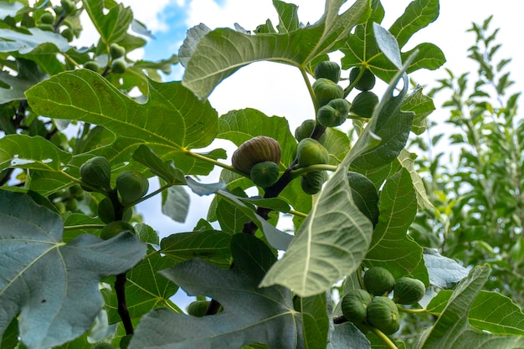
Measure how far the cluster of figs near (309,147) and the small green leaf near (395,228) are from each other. Roughly 4.6 inches in a straight line.
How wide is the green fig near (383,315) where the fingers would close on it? The green fig near (383,315): about 1.2 inches.
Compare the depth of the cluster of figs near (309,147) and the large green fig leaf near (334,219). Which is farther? Farther: the cluster of figs
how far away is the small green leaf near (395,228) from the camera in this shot Approximately 31.8 inches.
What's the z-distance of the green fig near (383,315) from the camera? Maybe 29.5 inches.
